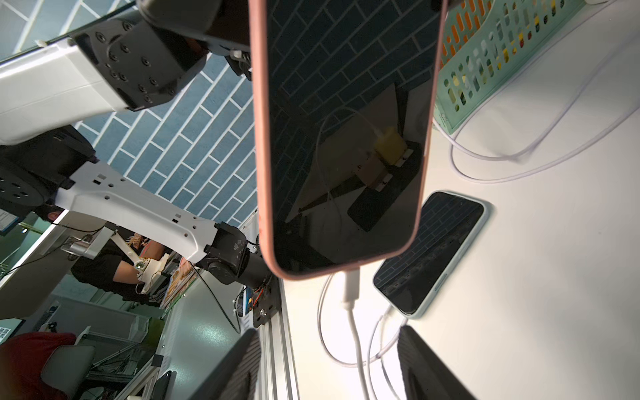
What's the distance from my viewpoint to point (512, 218)? Roughly is fine. Around 0.24 meters.
What's the distance from my viewpoint to point (185, 150)? Roughly is fine. Its depth is about 0.62 meters.
Could you estimate how far point (189, 347) is from the camera? Roughly is fine. 0.58 meters, roughly.
Quick sanity check: point (169, 94) more than 0.1 meters out from the camera? Write 1 for yes and 0 for no. 1
Tell me how far into the scene point (228, 264) sits, measured from the camera. Roughly is fine. Roughly 0.43 meters from the viewpoint.
What depth would a depth sensor at the camera report for point (570, 205)? Roughly is fine. Estimated at 0.21 meters.
Say the depth of point (90, 172). Roughly is fine. Point (90, 172) sits about 0.30 meters away.
need distance point (90, 172) to point (512, 218)
Roughly is fine. Roughly 0.52 meters.
